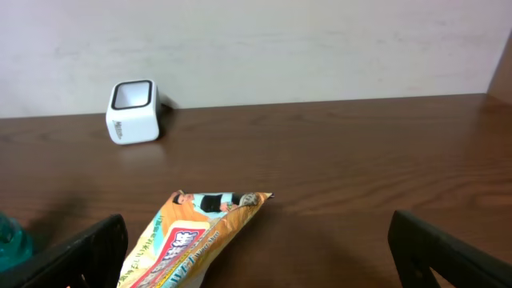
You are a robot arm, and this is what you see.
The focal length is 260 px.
### Would the blue Listerine bottle at [14, 239] mostly fit inside a crop of the image's left half?
Yes.

### Seen from the camera, to align the gripper with the blue Listerine bottle at [14, 239], should I move the gripper left or right?
Left.

